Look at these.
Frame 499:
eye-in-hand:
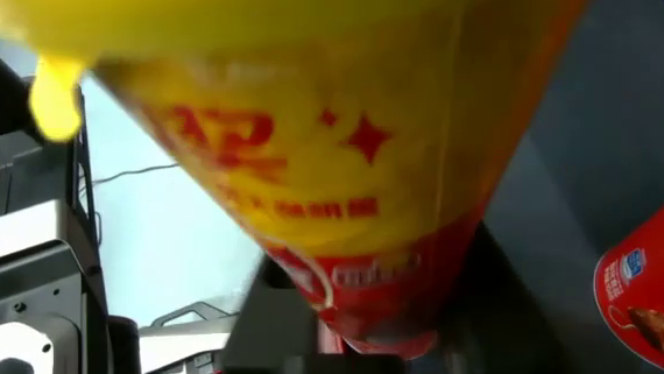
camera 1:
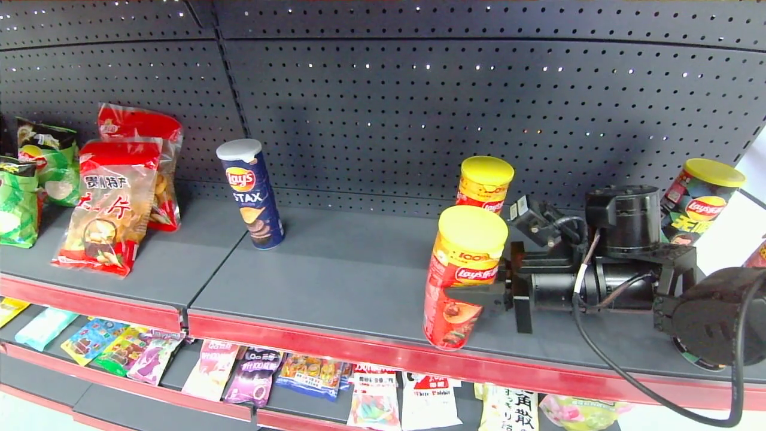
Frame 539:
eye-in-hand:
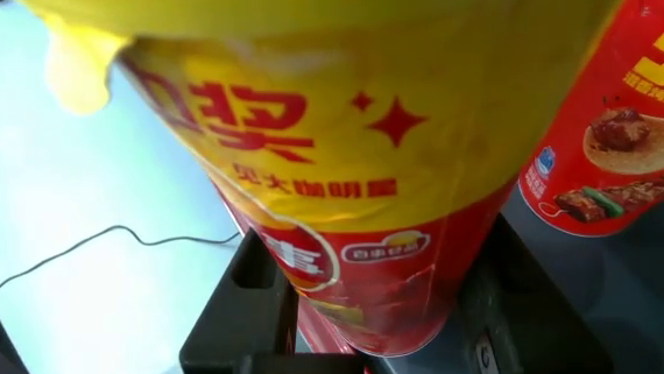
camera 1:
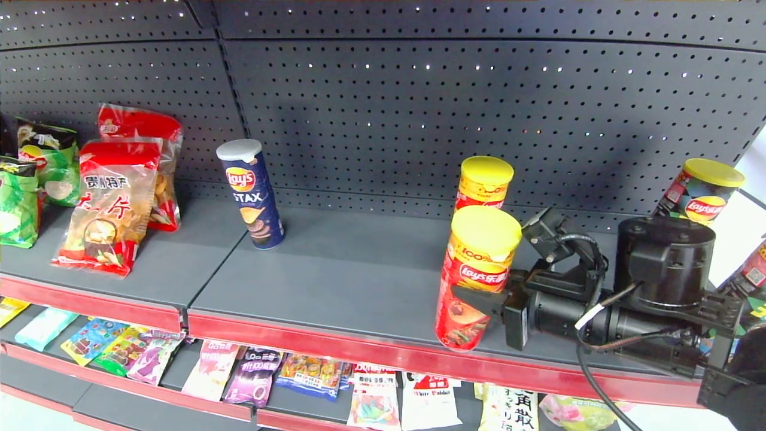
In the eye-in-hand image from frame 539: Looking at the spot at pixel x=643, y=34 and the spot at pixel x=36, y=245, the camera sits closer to the spot at pixel x=643, y=34.
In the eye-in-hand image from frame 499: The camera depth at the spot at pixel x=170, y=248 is 1.21 metres.
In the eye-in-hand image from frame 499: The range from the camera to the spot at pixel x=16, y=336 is 0.34 metres.
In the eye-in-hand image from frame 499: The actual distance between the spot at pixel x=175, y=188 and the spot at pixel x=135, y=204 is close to 0.15 metres.
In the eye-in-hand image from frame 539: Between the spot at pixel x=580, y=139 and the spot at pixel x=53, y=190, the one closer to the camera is the spot at pixel x=580, y=139.
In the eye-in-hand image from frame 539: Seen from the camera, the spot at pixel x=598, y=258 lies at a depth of 0.20 metres.
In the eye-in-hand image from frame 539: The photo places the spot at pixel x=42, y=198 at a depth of 1.38 metres.
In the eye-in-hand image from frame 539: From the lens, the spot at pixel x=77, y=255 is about 1.27 metres away.
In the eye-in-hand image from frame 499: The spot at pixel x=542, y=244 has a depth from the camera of 0.21 metres.
